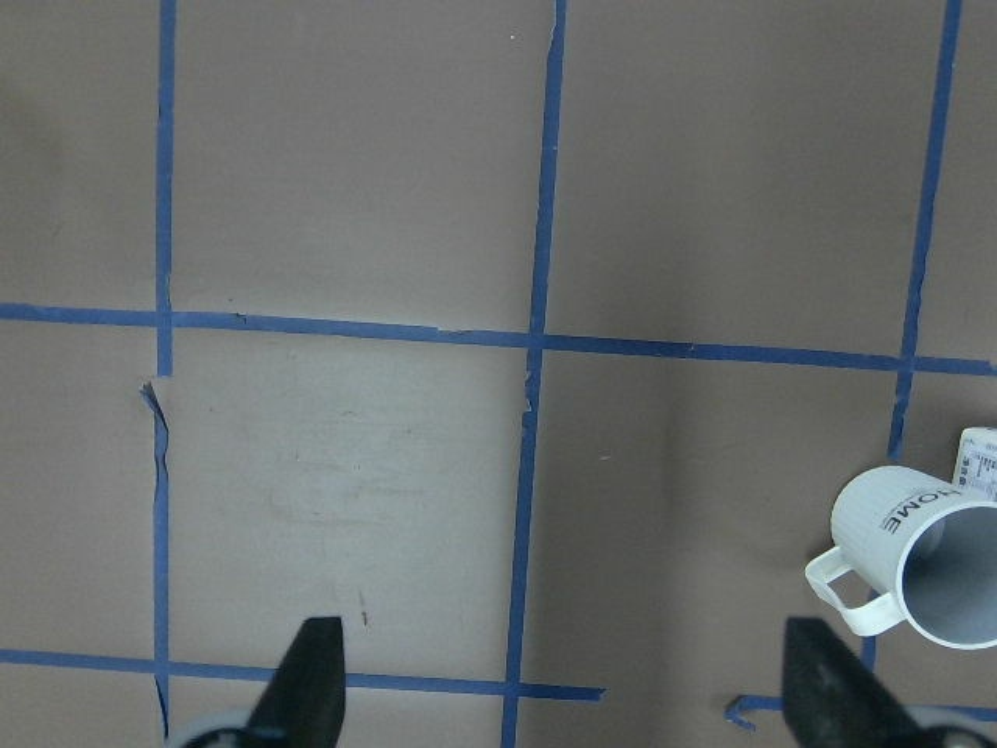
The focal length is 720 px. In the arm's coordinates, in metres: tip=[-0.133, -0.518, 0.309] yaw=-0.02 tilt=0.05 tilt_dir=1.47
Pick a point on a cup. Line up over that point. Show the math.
Cup: pixel (929, 518)
Where the gripper would land: (523, 432)
Error right in the image ≈ 0.218 m
Error up in the image ≈ -0.039 m
Image right, in the arm's axes = (cos(yaw), sin(yaw)) = (cos(-0.02), sin(-0.02)) = (1.000, -0.020)
Image up, in the arm's axes = (-sin(yaw), cos(yaw)) = (0.020, 1.000)
Move = error right · image right + error up · image up = 0.218 · (1.000, -0.020) + (-0.039) · (0.020, 1.000) = (0.217, -0.043) m
New position = tip + move = (-0.133, -0.518) + (0.217, -0.043) = (0.084, -0.561) m
Distance to move = √(0.217² + (-0.043)²) = 0.221 m
Lined up to begin with (within 0.02 m)? 0.221 ≥ 0.02, so no
